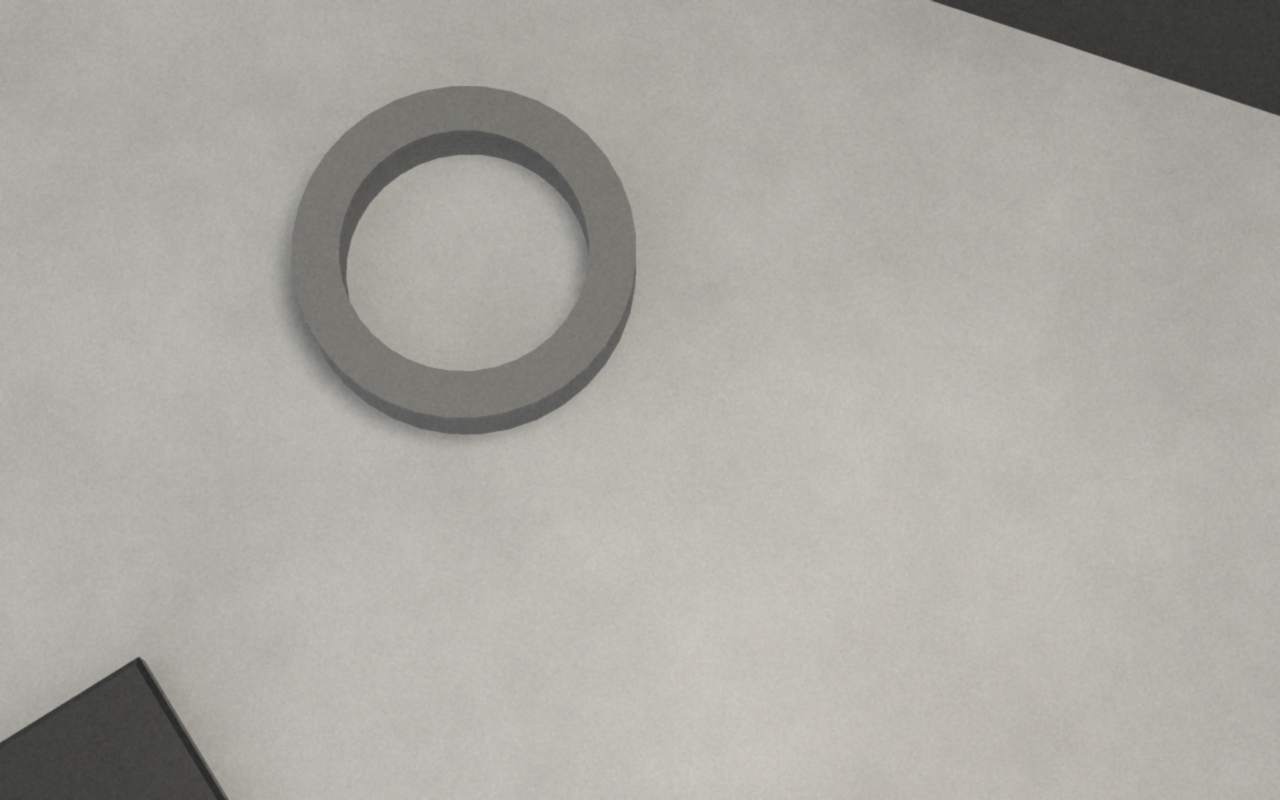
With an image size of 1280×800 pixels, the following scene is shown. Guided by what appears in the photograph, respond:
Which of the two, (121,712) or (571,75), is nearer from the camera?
(121,712)

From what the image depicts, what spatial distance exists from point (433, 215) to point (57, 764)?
20.4cm

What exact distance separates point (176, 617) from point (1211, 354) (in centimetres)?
32.8

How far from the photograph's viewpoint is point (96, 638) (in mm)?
828

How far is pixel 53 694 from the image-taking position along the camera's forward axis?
824 mm

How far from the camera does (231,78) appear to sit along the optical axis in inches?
34.19

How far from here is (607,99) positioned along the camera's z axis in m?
0.87

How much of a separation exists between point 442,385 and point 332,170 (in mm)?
76

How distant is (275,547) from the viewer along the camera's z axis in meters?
0.83

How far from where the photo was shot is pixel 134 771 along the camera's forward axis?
804mm

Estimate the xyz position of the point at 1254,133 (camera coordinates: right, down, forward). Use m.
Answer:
(0.194, -0.084, 0.867)

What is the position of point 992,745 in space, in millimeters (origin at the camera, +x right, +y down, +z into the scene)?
(106, 104, 823)

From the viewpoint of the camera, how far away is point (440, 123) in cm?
84.0

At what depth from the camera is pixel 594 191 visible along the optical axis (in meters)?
0.84

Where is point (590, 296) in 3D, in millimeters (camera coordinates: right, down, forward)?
(-15, -31, 829)

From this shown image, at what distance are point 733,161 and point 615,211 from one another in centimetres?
5.0

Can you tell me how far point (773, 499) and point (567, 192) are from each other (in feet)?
0.38

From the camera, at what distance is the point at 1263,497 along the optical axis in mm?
841

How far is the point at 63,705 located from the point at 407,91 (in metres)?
0.22

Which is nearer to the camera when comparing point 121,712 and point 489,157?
point 121,712
